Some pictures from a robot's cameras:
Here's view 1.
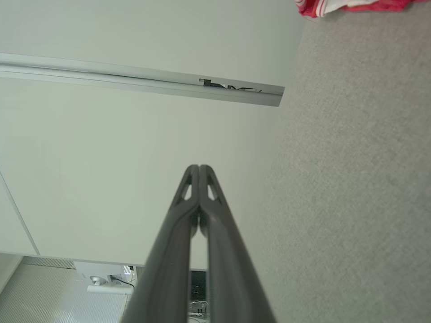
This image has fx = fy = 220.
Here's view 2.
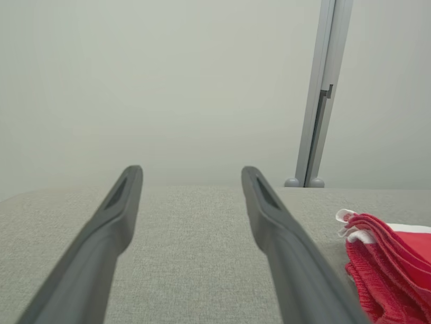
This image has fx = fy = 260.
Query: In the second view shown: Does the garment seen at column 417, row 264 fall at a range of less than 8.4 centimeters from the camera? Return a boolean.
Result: false
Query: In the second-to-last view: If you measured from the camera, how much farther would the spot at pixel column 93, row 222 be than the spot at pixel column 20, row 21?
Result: Estimated 48.0 centimeters.
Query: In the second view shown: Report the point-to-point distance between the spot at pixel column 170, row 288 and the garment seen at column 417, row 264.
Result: Around 21.2 centimeters.
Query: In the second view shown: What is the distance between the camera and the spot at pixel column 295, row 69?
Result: Roughly 64.9 centimeters.
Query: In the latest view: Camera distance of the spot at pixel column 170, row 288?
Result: 25.9 centimeters or so.
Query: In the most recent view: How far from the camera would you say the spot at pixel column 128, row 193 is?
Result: That's 8.4 centimeters.
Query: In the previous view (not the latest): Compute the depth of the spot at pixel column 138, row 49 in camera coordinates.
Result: It's about 58.9 centimeters away.
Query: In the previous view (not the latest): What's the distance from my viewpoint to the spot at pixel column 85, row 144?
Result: Around 76.3 centimeters.
